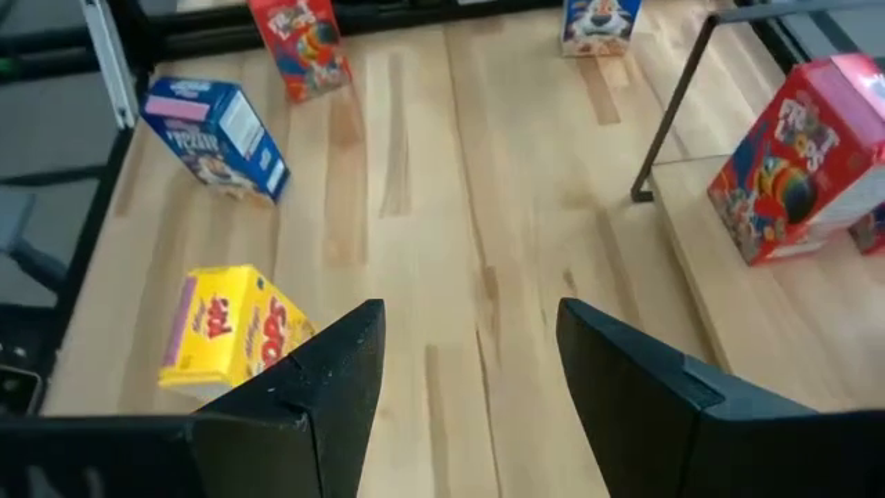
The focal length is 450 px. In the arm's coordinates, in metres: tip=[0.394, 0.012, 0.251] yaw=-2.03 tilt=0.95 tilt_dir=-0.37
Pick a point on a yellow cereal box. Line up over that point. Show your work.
Yellow cereal box: pixel (241, 327)
Where the gripper would land: (500, 465)
Offset right in the picture ≈ -0.143 m
Offset up in the picture ≈ 0.059 m
Picture right, in the arm's axes = (cos(yaw), sin(yaw)) = (cos(-2.03), sin(-2.03)) = (-0.443, -0.896)
Picture up, in the arm's axes = (-sin(yaw), cos(yaw)) = (0.896, -0.443)
Move = offset right · picture right + offset up · picture up = -0.143 · (-0.443, -0.896) + 0.059 · (0.896, -0.443) = (0.116, 0.102) m
Target = tip + move = (0.394, 0.012) + (0.116, 0.102) = (0.510, 0.114) m
Length of the move = √(0.116² + 0.102²) = 0.154 m
Already lined up (within 0.02 m)? 0.154 ≥ 0.02, so no
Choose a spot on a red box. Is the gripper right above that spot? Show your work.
Red box: pixel (296, 21)
Where the gripper would land: (500, 465)
Offset right in the picture ≈ -0.172 m
Offset up in the picture ≈ 0.382 m
Picture right, in the arm's axes = (cos(yaw), sin(yaw)) = (cos(-2.03), sin(-2.03)) = (-0.443, -0.896)
Picture up, in the arm's axes = (-sin(yaw), cos(yaw)) = (0.896, -0.443)
Move = offset right · picture right + offset up · picture up = -0.172 · (-0.443, -0.896) + 0.382 · (0.896, -0.443) = (0.418, -0.015) m
Target = tip + move = (0.394, 0.012) + (0.418, -0.015) = (0.812, -0.003) m
Length of the move = √(0.418² + (-0.015)²) = 0.418 m
Lined up (within 0.02 m)? 0.418 ≥ 0.02, so no
